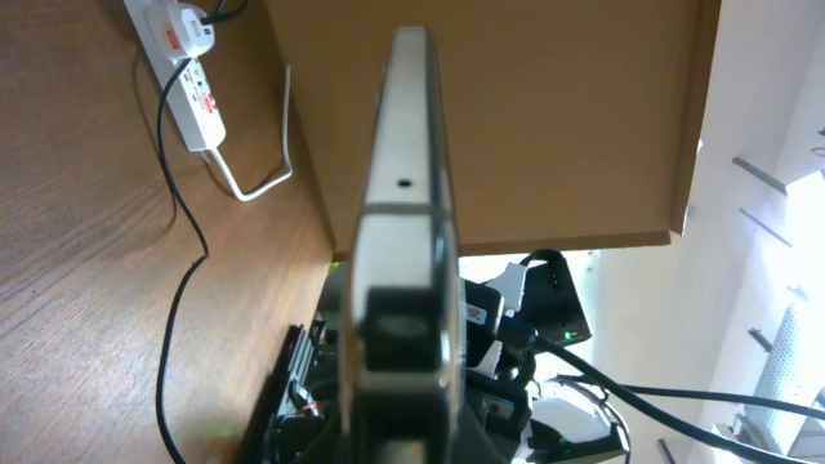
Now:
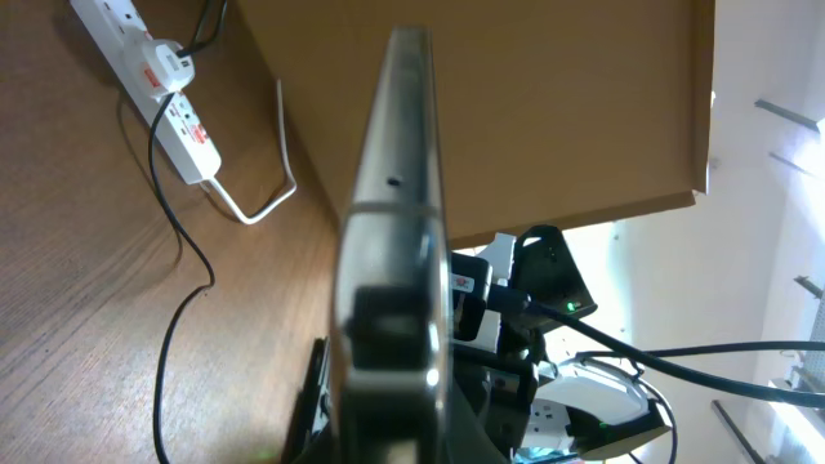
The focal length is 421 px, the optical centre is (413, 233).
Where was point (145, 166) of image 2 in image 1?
[151, 126]
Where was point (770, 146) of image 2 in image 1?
[741, 202]
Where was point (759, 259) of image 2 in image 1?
[719, 308]
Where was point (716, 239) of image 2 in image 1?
[682, 283]
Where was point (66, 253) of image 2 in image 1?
[65, 198]
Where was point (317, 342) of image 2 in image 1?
[292, 328]
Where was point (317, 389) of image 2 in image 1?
[287, 375]
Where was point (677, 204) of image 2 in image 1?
[654, 241]
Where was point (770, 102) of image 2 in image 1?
[746, 161]
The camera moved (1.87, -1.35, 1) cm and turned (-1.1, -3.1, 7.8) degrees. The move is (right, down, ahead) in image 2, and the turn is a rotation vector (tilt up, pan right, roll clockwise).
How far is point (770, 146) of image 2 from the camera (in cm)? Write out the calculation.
In image 1: (741, 202)
Lens distortion: small
Without the rotation = (741, 202) rotated by (1.1, 3.1, -7.8) degrees = (772, 144)
Parallax in x = 772 − 770 = 2 px, too small to triangulate
Depth ≈ 239.4 cm
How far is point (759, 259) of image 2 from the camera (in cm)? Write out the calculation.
In image 1: (719, 308)
Lens distortion: small
Without the rotation = (719, 308) rotated by (1.1, 3.1, -7.8) degrees = (762, 257)
Parallax in x = 762 − 759 = 3 px, too small to triangulate
Depth ≈ 273.6 cm
